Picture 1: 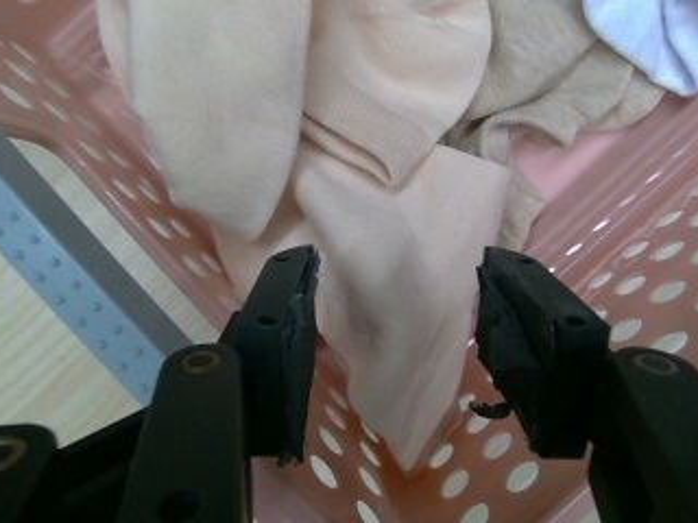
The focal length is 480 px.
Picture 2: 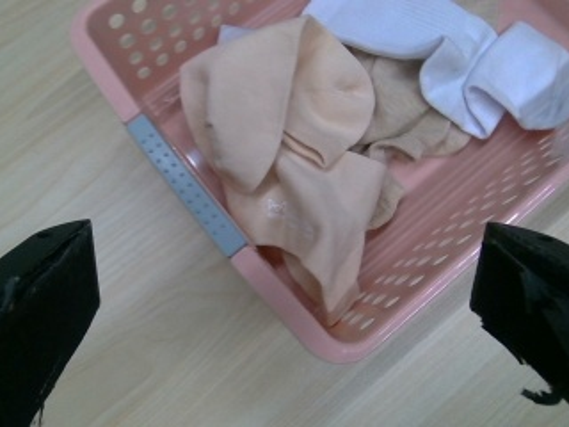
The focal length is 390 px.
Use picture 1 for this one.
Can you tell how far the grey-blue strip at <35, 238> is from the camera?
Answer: 3.7 in.
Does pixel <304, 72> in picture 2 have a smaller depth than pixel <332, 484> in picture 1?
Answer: No.
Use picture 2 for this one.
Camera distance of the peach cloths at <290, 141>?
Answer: 8.5 in.
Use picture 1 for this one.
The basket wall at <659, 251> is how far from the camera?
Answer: 5.6 in.
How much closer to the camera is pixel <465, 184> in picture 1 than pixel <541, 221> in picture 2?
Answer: 5.1 in.
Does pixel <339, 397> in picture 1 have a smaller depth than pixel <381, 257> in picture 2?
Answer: Yes.
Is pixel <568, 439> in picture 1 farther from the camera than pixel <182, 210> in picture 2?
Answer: No.
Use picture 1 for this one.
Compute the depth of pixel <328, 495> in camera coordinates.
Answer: 4.0 in.
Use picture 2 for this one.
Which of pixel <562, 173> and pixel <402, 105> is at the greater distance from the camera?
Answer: Pixel <402, 105>.
